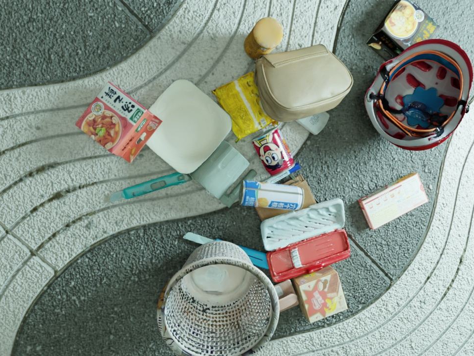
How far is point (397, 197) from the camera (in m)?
1.07
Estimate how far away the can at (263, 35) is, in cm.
92.7
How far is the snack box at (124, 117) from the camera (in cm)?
92.1
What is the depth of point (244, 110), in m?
0.96
